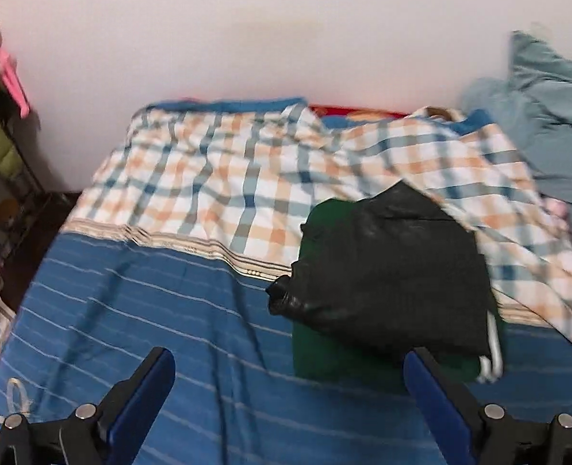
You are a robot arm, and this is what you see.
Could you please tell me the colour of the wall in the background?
The wall is a pale, whitish colour.
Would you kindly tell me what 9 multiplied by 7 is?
9 multiplied by 7 is 63.
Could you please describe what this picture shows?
A gripper's dark fingers reach towards some folded clothes lying on a bed with a sheet and a checked blanket.
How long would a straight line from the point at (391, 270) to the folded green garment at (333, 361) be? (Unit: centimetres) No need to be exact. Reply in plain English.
roughly 13 centimeters
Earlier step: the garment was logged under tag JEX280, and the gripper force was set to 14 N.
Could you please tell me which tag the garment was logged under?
The garment was logged under tag JEX280.
